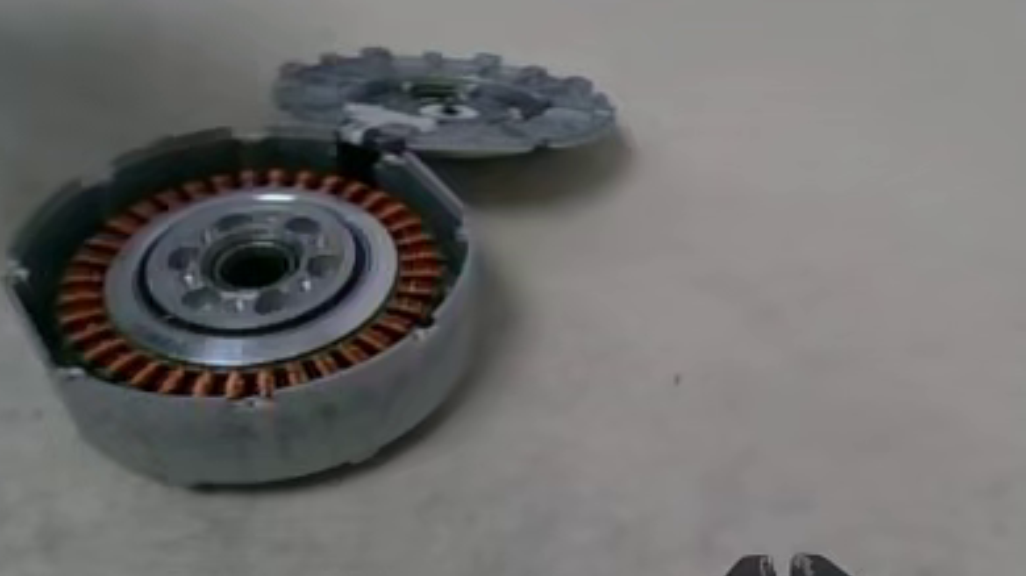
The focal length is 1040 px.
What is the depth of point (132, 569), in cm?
16.7
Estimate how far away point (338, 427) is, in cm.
17.8
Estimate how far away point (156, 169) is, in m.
0.210
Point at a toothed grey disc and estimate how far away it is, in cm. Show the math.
Position in the image: (448, 109)
Endpoints: (274, 97), (613, 113)
Span in the image = √((613 − 274)² + (113 − 97)²) = 339 px
Physical span ≈ 8.0 cm
Distance = focal length × physical span ÷ span in the image = 1040 × 8.0 ÷ 339 = 24.5 cm
